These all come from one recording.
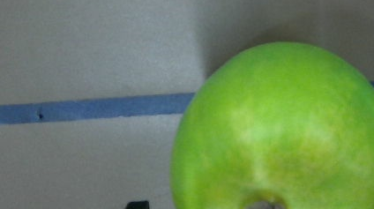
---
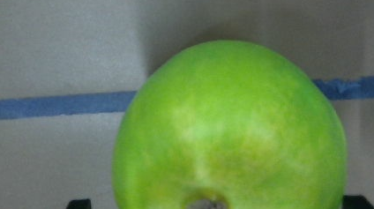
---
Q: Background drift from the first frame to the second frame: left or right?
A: Left
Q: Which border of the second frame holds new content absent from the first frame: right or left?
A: Right
